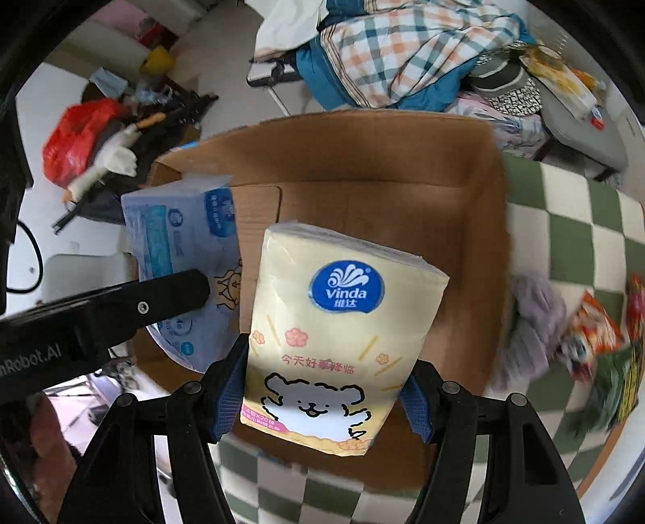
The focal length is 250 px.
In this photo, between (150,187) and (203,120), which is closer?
(150,187)

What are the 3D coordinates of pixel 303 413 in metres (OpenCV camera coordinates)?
(-0.007, 0.058, 0.092)

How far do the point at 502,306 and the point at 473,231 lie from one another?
89mm

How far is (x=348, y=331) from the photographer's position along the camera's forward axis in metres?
0.08

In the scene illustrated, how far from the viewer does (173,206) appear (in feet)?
0.37

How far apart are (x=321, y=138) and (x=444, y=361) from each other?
222 mm

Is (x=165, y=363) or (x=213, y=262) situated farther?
(x=165, y=363)

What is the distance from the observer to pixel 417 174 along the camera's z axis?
0.662 feet

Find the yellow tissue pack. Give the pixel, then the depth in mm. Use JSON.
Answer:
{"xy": [334, 335], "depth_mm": 83}

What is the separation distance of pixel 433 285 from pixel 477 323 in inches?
3.89

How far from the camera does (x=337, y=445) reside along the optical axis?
0.10 metres

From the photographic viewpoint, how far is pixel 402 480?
11.9 centimetres

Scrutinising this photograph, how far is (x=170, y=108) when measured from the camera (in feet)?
3.75

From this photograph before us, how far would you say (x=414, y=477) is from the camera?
120 millimetres

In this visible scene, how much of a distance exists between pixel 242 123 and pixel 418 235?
145.3 centimetres

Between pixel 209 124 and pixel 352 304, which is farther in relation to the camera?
pixel 209 124

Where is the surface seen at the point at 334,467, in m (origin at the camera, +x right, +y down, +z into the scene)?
(0.010, 0.135, 0.135)

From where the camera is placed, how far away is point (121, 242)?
1610mm
